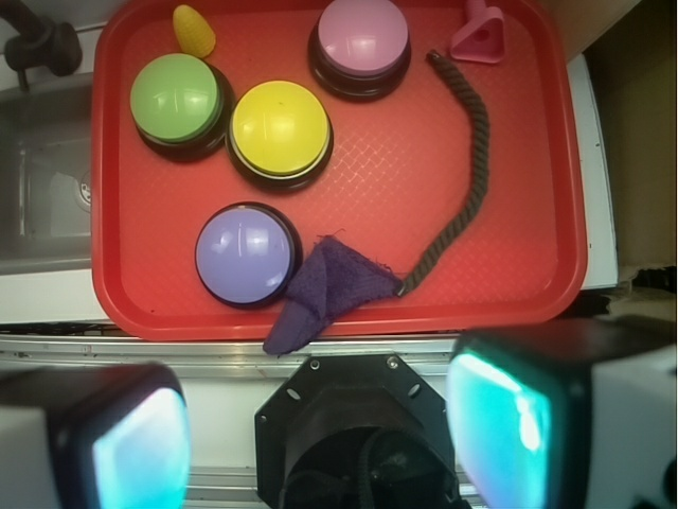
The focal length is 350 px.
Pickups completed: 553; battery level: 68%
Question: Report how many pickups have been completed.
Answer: 553 pickups have been completed.

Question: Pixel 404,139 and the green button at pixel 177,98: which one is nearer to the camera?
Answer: The green button at pixel 177,98.

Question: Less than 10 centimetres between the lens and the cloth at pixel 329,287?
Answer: No.

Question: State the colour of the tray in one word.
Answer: Red

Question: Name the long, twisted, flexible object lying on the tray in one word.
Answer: Rope

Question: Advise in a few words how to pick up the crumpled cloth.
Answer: Pinch a raised fold.

